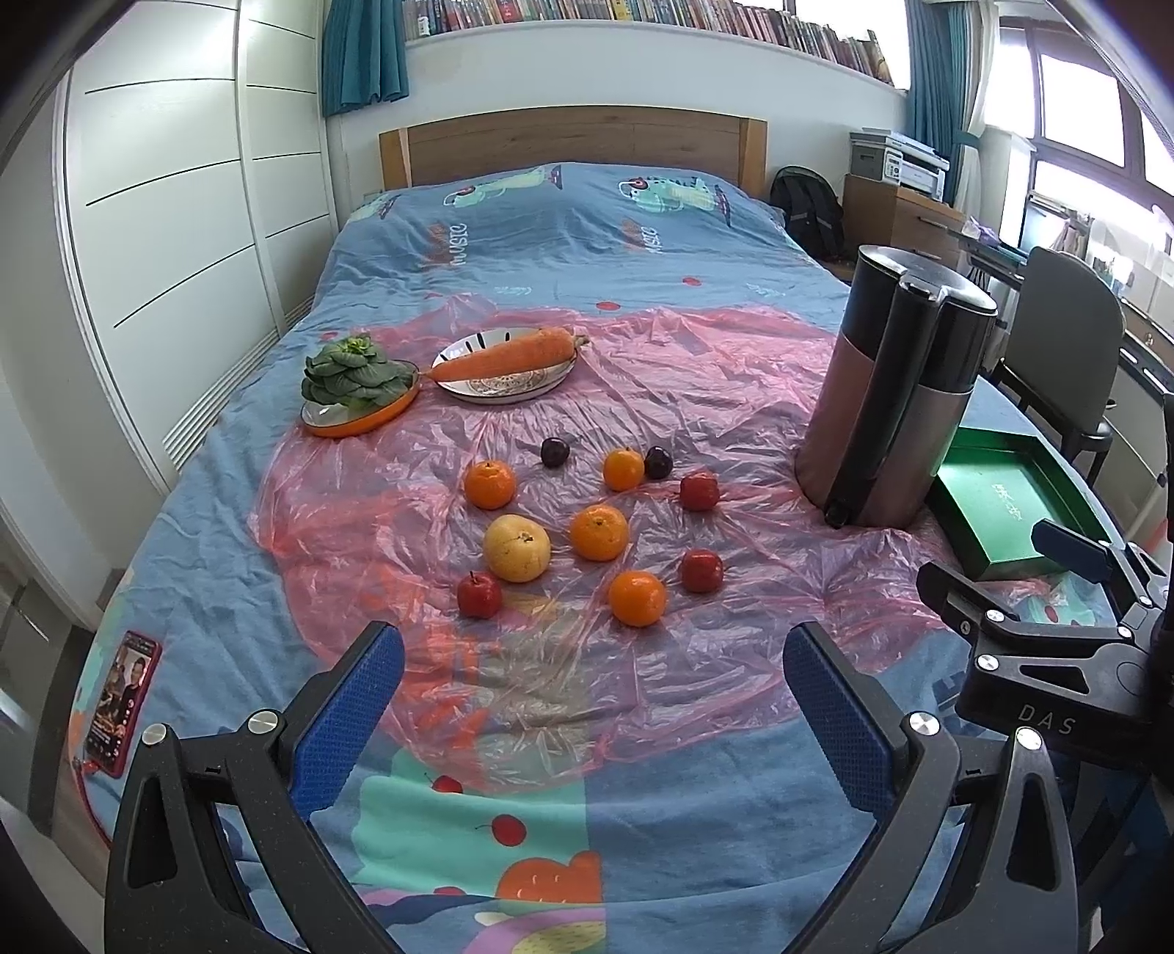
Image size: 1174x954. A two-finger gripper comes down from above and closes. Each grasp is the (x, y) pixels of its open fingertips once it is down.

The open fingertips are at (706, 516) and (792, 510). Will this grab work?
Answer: No

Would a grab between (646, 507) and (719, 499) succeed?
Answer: No

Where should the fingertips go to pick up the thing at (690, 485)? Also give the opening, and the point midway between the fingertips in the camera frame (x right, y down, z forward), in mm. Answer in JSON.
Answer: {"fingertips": [[672, 491], [726, 494]], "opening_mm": 48, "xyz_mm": [95, -3, 382]}

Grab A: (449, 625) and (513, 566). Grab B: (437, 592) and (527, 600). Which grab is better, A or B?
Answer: B

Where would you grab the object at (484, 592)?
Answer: [[439, 601], [522, 586]]

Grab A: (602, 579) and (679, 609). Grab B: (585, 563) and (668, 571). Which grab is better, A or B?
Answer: A

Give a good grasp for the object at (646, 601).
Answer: [[594, 596], [681, 604]]

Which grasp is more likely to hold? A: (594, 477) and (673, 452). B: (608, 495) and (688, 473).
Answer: A

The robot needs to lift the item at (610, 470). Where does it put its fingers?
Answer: [[593, 473], [679, 459]]

